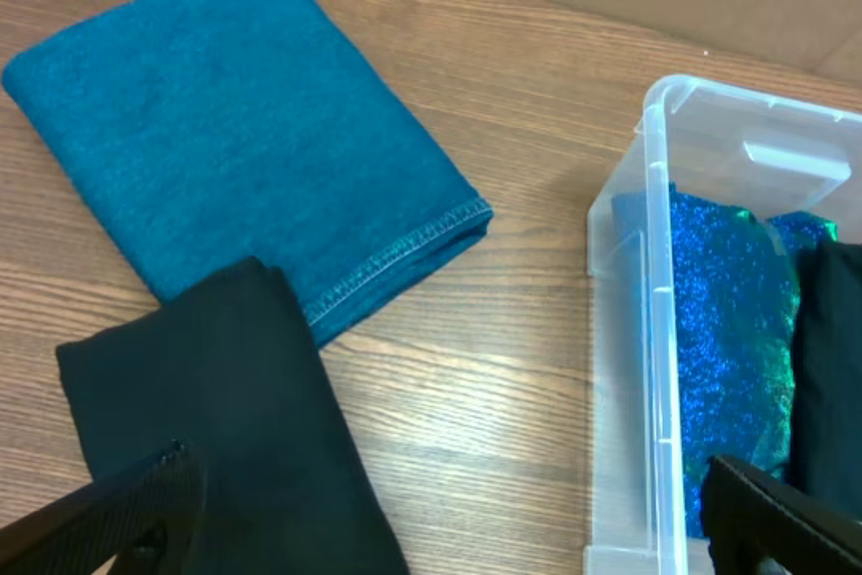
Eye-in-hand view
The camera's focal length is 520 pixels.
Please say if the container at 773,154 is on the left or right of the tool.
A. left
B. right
B
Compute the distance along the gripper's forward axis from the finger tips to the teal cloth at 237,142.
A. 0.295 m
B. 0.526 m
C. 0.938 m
A
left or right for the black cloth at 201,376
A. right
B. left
B
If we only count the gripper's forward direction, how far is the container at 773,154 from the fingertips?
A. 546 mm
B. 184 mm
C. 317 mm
C
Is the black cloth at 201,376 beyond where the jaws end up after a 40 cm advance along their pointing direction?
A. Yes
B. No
B
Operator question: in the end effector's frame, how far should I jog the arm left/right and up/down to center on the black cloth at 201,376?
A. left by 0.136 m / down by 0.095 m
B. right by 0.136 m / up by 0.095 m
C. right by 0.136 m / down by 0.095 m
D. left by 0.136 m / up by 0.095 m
A
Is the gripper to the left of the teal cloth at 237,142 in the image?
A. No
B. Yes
A
